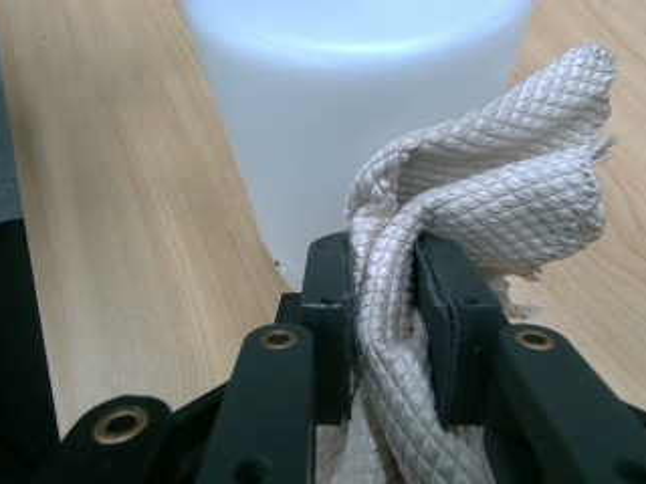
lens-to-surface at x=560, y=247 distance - 87 millimeters
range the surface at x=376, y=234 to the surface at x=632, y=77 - 236 millimeters
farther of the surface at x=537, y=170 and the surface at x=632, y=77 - the surface at x=632, y=77
